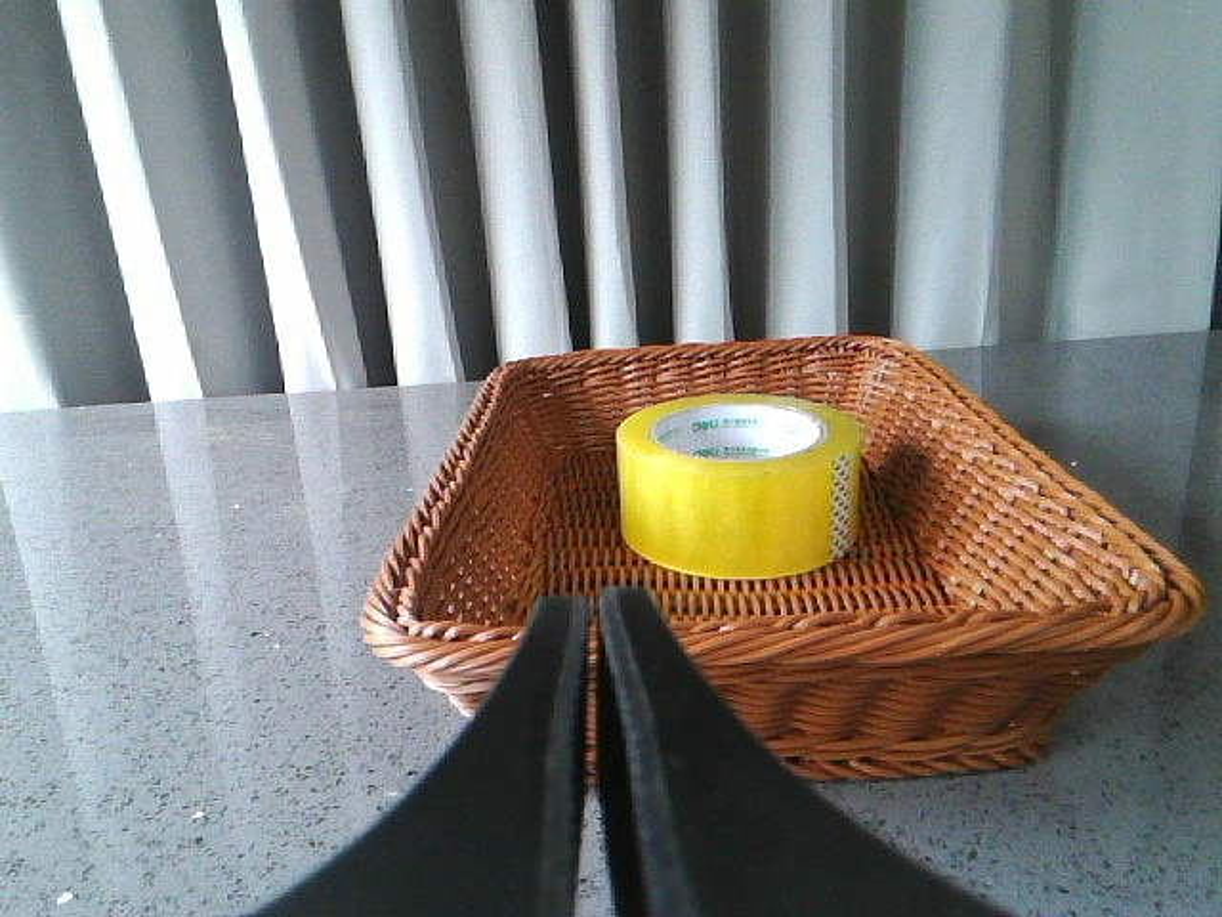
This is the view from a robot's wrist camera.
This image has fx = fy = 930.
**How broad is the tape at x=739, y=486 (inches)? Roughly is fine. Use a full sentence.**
The tape at x=739, y=486 is roughly 4 in across.

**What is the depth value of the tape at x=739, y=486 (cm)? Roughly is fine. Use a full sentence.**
Seen from the camera, the tape at x=739, y=486 lies at a depth of 38 cm.

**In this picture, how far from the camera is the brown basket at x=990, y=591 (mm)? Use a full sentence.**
The brown basket at x=990, y=591 sits 352 mm from the camera.

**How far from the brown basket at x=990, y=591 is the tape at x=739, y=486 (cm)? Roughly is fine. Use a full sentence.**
Measured in 3D, the distance from the tape at x=739, y=486 to the brown basket at x=990, y=591 is 10 cm.

